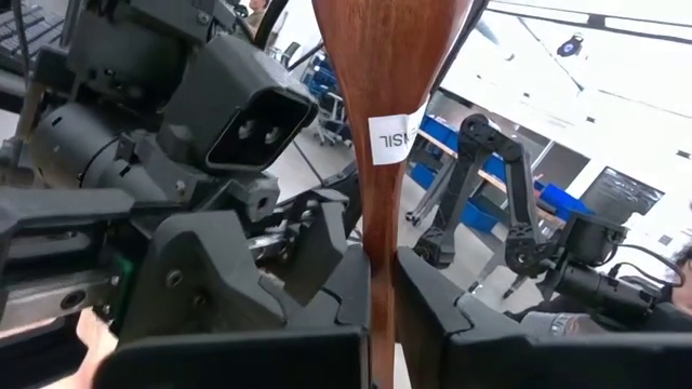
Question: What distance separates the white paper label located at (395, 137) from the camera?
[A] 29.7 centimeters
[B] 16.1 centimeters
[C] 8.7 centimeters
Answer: [C] 8.7 centimeters

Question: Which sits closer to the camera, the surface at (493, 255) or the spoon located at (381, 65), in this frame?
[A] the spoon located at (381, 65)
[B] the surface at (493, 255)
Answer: [A] the spoon located at (381, 65)

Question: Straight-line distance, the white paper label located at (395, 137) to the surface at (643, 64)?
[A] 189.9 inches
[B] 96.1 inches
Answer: [A] 189.9 inches

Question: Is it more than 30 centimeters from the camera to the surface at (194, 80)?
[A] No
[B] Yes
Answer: [A] No

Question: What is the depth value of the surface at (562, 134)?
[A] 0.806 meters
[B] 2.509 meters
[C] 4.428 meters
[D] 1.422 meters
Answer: [C] 4.428 meters

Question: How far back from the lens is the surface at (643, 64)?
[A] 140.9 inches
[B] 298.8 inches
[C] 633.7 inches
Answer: [A] 140.9 inches

